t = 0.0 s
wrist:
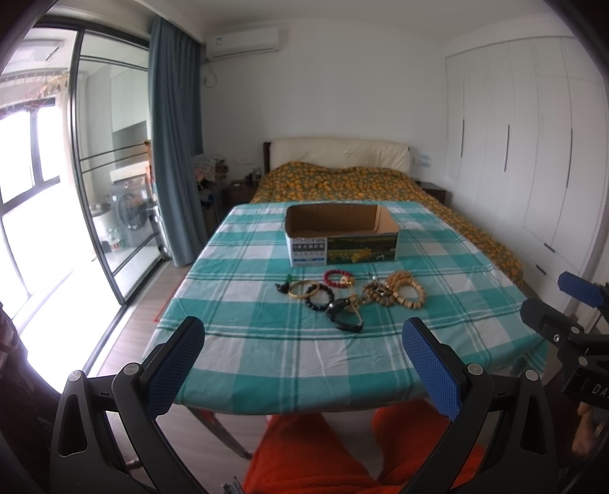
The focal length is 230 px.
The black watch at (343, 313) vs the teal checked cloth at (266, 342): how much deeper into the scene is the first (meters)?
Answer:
0.06 meters
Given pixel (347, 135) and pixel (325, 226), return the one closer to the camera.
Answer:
pixel (325, 226)
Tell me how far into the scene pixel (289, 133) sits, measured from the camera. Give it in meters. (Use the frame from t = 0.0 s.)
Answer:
2.49 meters
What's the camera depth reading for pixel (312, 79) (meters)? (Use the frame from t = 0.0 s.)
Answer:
2.17 meters
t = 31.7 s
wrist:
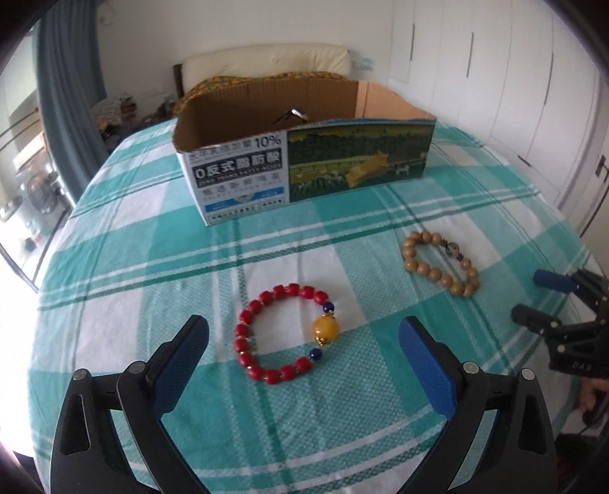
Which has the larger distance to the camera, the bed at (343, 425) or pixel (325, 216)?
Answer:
pixel (325, 216)
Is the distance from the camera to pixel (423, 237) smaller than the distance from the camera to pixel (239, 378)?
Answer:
no
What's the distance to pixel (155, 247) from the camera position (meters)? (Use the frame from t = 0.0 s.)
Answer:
2.02 meters
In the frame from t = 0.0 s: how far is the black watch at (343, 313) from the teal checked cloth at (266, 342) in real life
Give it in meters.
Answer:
0.15 meters
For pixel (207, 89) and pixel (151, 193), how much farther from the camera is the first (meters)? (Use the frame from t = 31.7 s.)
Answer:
1.22 meters
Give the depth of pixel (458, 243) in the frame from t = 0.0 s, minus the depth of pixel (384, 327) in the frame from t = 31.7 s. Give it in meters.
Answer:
0.51 meters
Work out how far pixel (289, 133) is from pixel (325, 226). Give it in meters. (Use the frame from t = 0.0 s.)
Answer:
2.18 meters
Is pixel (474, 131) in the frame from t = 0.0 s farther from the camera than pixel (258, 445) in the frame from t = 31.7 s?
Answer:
yes
